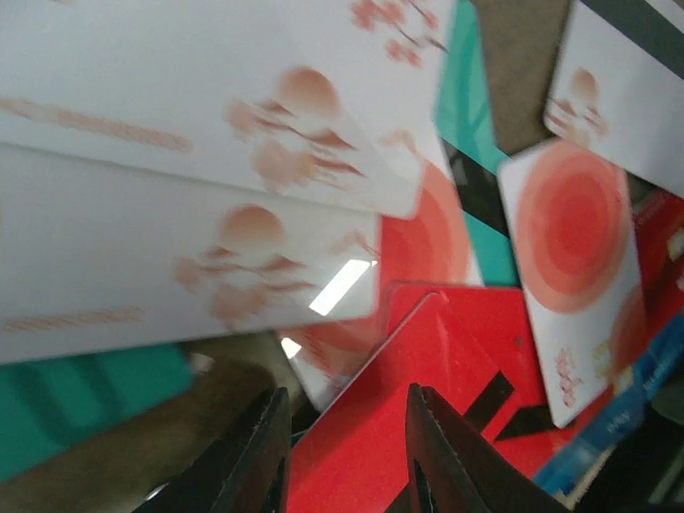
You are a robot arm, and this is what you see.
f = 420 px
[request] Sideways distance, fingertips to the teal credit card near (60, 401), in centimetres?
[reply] Just about 5.3 cm to the left.
